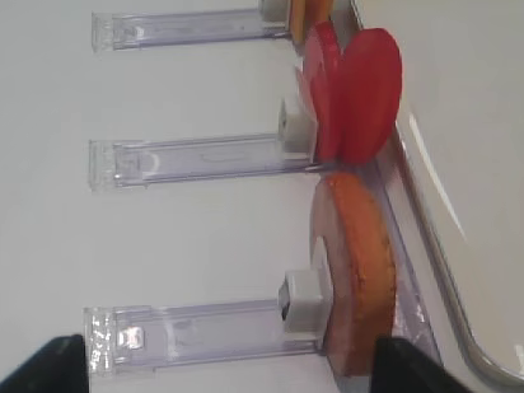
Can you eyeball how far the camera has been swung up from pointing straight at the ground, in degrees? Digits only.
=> 38
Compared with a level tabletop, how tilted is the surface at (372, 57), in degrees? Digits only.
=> 24
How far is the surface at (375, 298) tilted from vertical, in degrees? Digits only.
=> 40
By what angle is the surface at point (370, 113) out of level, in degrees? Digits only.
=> 55
